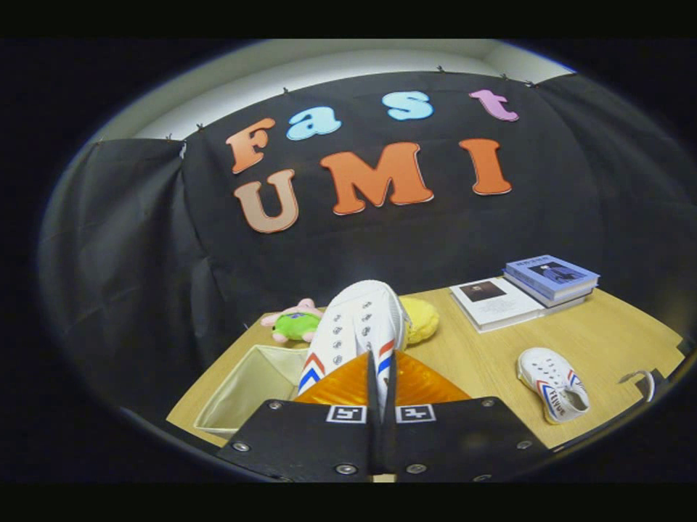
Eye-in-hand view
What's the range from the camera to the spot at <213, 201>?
979 mm.
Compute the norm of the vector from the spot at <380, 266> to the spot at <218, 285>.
770 mm.
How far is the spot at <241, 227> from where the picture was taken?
982 mm.
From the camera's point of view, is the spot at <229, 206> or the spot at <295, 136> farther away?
The spot at <229, 206>.
